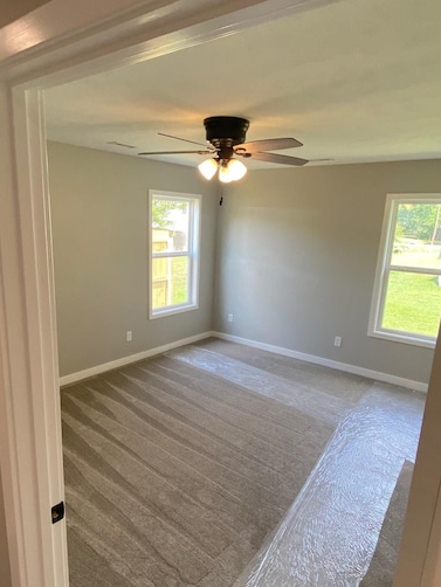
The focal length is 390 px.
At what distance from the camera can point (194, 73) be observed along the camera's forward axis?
1.77 metres

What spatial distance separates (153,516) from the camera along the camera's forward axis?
2.24 meters

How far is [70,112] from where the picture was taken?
98.6 inches

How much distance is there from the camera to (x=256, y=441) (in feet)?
10.2

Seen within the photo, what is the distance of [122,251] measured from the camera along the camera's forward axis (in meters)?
4.30

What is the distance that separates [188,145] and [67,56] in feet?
10.1

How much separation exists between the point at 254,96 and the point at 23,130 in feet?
4.98

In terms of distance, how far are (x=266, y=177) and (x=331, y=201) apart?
3.00ft

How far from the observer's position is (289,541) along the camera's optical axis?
83.7 inches

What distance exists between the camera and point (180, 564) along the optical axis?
1932 mm

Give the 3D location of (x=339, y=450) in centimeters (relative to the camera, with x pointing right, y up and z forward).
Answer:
(93, -125, 304)

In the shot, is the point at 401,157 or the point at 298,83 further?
the point at 401,157

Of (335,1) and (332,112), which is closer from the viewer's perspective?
(335,1)

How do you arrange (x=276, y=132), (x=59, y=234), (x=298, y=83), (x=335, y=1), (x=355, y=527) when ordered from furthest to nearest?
1. (x=59, y=234)
2. (x=276, y=132)
3. (x=355, y=527)
4. (x=298, y=83)
5. (x=335, y=1)

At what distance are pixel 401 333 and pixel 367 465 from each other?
76.0 inches

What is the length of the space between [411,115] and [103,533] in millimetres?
3029

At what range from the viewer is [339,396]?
3.99 metres

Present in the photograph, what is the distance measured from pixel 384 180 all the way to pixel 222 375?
8.92 feet

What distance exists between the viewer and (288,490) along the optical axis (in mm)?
2543

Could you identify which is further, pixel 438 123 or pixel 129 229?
pixel 129 229

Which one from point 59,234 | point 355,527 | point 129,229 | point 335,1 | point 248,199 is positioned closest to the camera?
point 335,1

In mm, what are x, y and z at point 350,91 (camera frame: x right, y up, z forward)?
(634, 989, 2017)

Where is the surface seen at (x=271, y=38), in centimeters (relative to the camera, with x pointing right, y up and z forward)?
(17, 89, 143)
